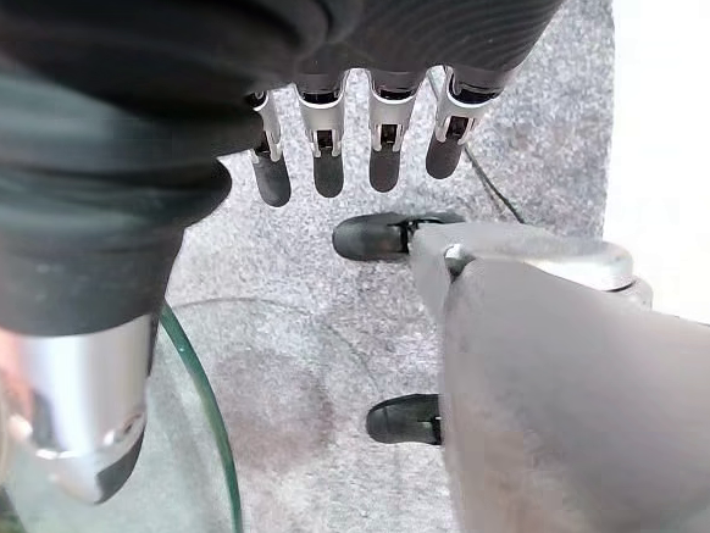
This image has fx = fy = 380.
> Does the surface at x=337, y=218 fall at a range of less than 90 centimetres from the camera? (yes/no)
yes
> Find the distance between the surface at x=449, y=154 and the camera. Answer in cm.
Looking through the camera, the surface at x=449, y=154 is about 16.5 centimetres away.
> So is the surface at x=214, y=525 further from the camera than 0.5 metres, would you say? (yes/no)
yes
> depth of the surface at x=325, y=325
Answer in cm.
The estimated depth of the surface at x=325, y=325 from the camera is 61.6 centimetres.
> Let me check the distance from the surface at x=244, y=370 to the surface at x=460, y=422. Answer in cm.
The direct distance between the surface at x=244, y=370 and the surface at x=460, y=422 works out to 59.4 centimetres.
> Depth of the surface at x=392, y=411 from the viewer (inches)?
The depth of the surface at x=392, y=411 is 23.9 inches.
